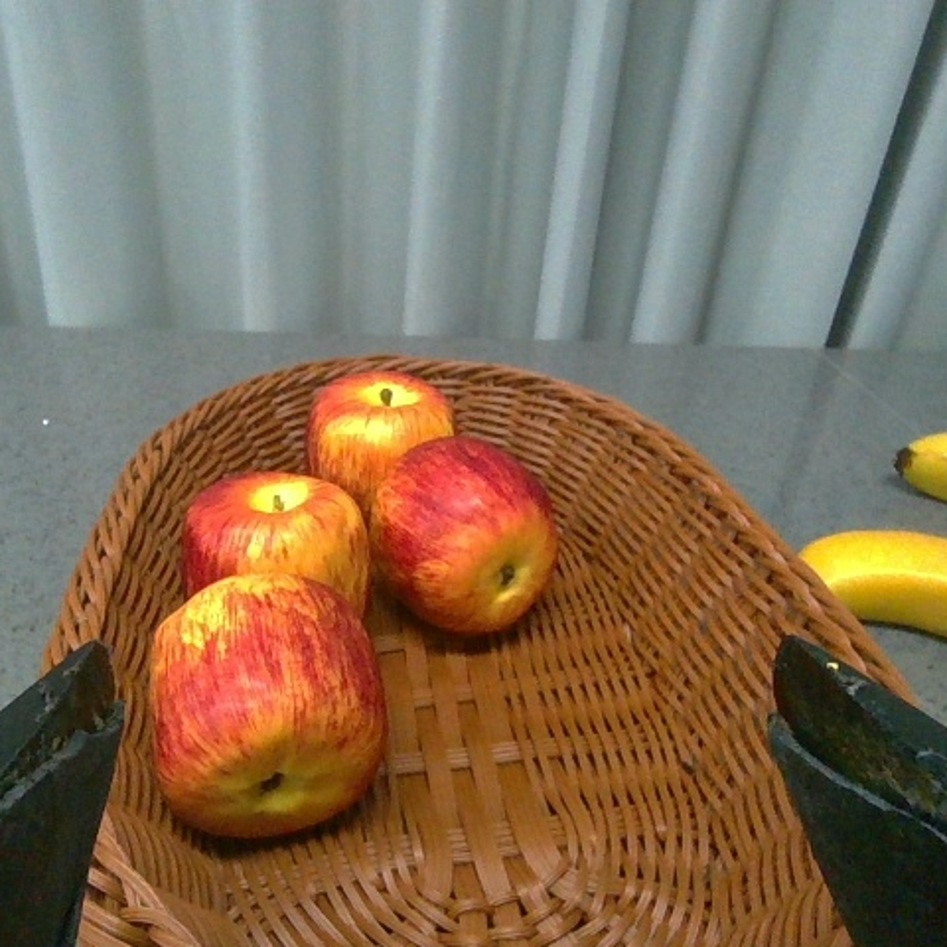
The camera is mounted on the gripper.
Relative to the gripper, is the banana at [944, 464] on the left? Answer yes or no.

no

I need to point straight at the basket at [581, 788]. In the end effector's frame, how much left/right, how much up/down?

right: 6.2 cm / down: 14.0 cm

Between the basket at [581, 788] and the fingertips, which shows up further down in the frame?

the basket at [581, 788]

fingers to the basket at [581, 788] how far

approximately 17.8 cm

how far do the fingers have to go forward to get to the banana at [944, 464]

approximately 28.9 cm

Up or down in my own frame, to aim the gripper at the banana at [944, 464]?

down

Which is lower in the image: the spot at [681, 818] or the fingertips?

the spot at [681, 818]

